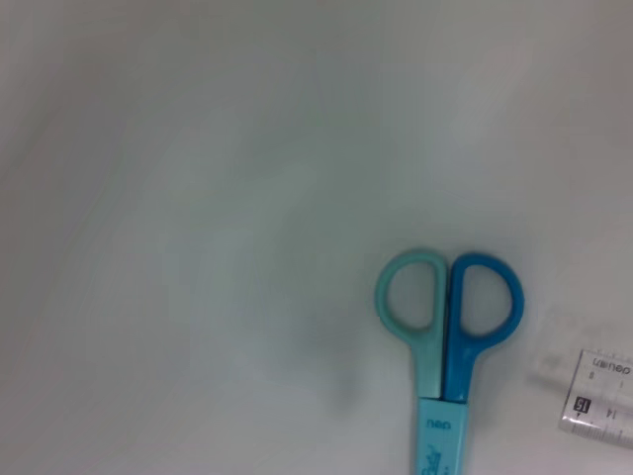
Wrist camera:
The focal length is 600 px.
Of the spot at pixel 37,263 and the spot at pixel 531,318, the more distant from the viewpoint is the spot at pixel 37,263.
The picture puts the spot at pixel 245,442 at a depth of 23.9 cm.
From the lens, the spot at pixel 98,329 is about 25.0 cm away.
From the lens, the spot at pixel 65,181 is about 25.0 cm away.
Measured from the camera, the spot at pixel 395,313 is 22.6 cm away.
